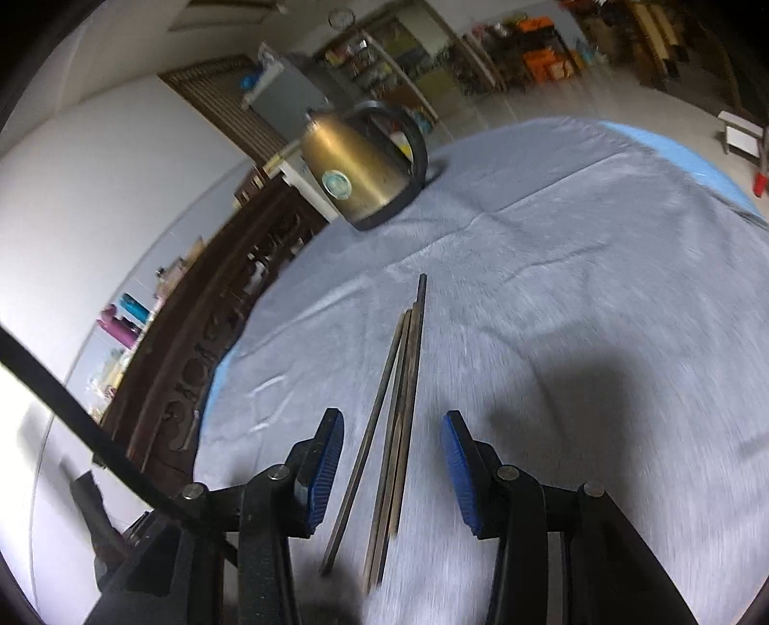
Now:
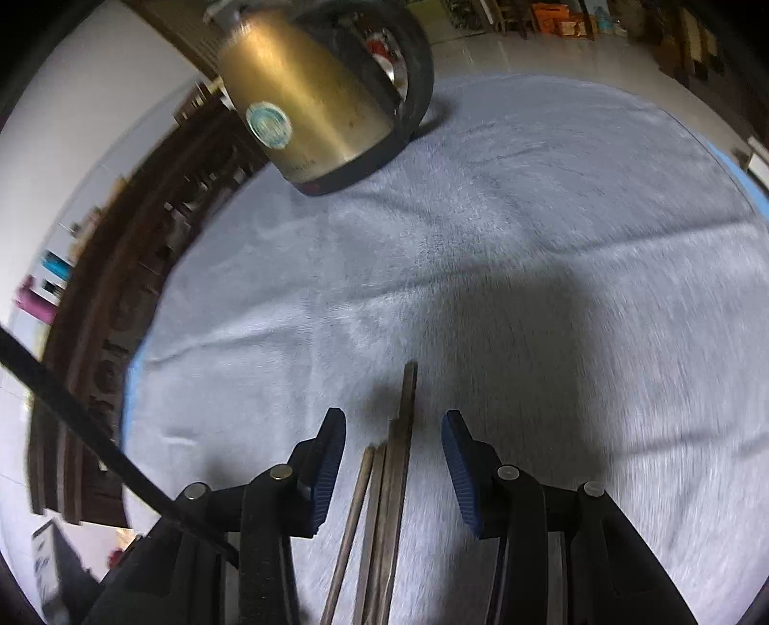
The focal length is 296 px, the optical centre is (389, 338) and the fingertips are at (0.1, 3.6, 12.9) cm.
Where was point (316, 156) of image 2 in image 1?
[366, 202]
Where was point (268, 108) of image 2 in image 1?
[336, 173]
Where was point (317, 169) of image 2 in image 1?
[368, 211]
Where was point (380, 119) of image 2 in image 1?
[401, 176]
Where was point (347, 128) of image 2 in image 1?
[382, 183]
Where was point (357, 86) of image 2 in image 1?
[384, 157]
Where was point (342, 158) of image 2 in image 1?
[381, 203]
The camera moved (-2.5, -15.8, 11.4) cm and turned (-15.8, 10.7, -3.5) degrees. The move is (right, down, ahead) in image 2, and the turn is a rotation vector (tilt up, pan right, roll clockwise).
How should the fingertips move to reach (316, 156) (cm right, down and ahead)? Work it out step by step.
Match in image 1: (366, 202)
Lens distortion: too large to triangulate
Depth by eye ≈ 23.0 cm
Right of the camera ≈ -6.8 cm
Down from the camera ≈ -16.9 cm
From the fingertips = (right, down, depth) - fingertips = (-6.8, -16.9, 23.0) - (0.1, 3.6, 12.9) = (-6.9, -20.5, 10.1) cm
Would the fingertips close on that exact spot? no
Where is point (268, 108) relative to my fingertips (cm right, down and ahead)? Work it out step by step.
Match in image 1: (336, 173)
Lens distortion: too large to triangulate
Depth by eye ≈ 18.2 cm
Right of the camera ≈ -10.6 cm
Down from the camera ≈ -20.0 cm
From the fingertips = (right, down, depth) - fingertips = (-10.6, -20.0, 18.2) - (0.1, 3.6, 12.9) = (-10.7, -23.6, 5.3) cm
Would the fingertips close on that exact spot? no
